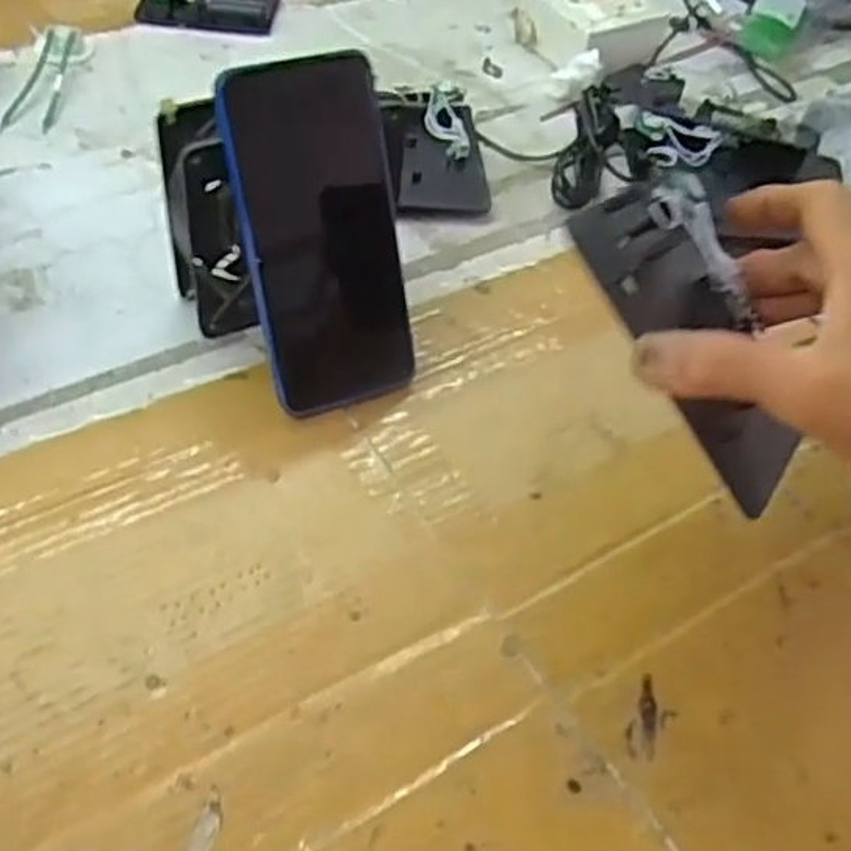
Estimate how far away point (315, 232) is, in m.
0.425
